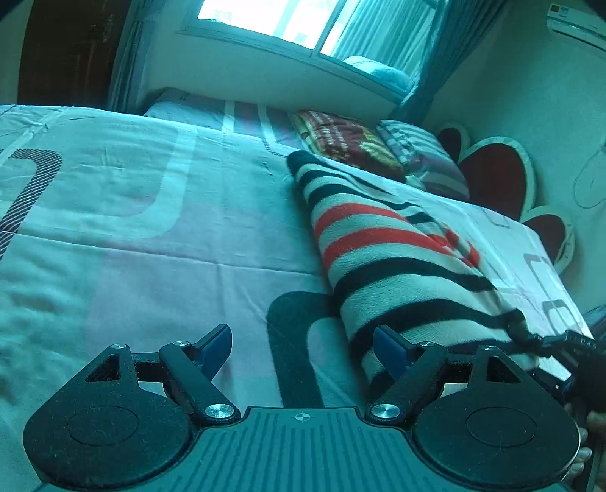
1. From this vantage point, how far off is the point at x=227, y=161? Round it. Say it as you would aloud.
thirteen inches
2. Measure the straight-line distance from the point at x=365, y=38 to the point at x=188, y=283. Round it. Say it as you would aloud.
one hundred thirty-two inches
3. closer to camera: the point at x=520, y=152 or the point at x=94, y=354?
the point at x=94, y=354
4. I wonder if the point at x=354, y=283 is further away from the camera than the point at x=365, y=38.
no
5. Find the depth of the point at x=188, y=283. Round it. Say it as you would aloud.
seven inches
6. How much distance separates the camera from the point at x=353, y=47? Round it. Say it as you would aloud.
ninety-three inches
